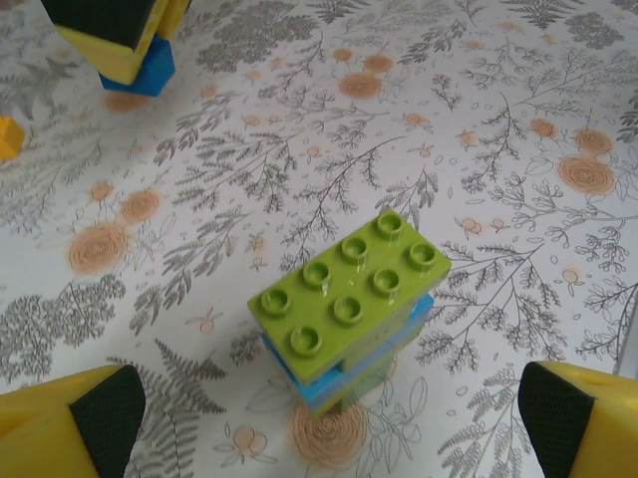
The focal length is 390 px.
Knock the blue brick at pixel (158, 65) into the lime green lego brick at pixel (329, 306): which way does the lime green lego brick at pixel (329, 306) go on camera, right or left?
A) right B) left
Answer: A)
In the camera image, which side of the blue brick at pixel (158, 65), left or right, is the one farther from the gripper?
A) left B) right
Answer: A)
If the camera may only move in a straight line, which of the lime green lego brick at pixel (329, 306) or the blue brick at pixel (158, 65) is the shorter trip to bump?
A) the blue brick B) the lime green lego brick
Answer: B)
